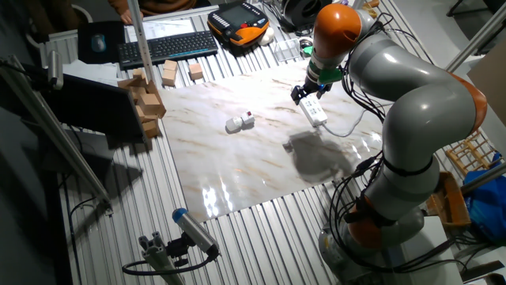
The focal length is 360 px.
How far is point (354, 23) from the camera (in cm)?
95.7
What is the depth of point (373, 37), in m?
0.872
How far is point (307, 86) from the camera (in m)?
1.234
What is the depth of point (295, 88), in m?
1.245
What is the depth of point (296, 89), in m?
1.242
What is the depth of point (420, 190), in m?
0.830
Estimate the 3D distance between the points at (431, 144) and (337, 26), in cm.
40.5
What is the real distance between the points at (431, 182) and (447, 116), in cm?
19.1
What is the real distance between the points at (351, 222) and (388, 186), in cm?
16.4
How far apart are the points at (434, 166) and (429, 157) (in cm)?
5.4
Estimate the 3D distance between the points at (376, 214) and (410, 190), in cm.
12.0
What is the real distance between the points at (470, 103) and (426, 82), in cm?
10.5
